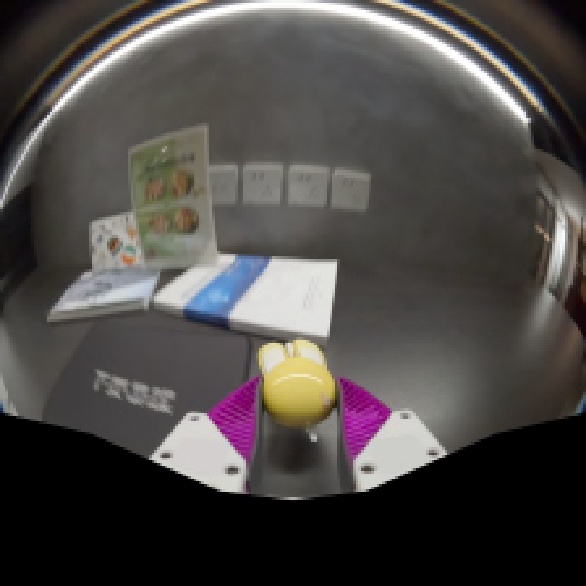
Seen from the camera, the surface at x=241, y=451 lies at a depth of 71 millimeters.
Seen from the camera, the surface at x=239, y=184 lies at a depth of 475 millimeters.
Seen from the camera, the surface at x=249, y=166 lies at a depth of 457 millimeters.
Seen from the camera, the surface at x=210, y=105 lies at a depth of 372 millimeters.
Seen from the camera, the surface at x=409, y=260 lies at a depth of 575 millimeters.
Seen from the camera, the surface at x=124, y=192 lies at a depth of 454 millimeters.
